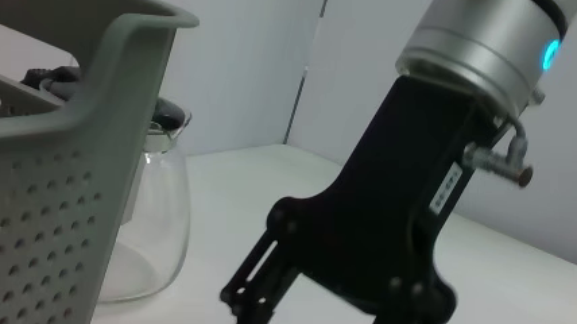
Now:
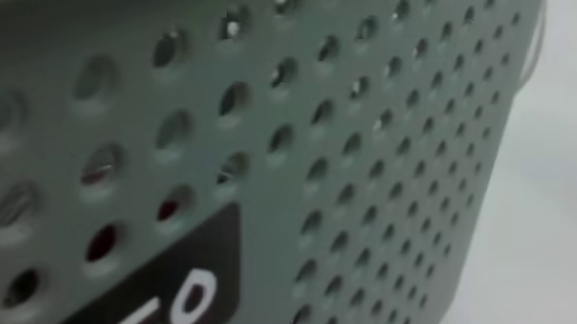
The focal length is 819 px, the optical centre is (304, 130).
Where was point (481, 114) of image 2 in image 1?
[74, 278]
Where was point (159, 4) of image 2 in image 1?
out of view
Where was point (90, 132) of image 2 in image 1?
out of view
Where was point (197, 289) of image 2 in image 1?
out of view
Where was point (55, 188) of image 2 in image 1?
out of view
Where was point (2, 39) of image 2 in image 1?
out of view
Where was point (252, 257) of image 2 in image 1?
out of view
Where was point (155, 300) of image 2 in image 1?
out of view
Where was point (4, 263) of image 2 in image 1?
out of view
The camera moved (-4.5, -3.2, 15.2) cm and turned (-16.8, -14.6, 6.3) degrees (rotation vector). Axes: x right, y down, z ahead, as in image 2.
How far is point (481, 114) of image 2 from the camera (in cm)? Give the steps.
In image 1: (74, 278)
Lens distortion: small
Corrected for the turn = (74, 278) rotated by (16.8, 14.6, -6.3) degrees = (295, 46)
Disparity in x = 295 − 481 = -186 px
Pixels from centre = 295 − 304 = -9 px
Depth = (focal length × move right − pixels from centre × move ahead) / disparity = (819 × (-4.5) − (-9) × 15.2) / (-186) = (-3685.5 − (-136.8)) / (-186) = -3548.7 / (-186) = 19.1 cm
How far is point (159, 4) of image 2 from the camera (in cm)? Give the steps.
In image 1: out of view, so can't triangulate
Depth by eye ≈ 8.3 cm
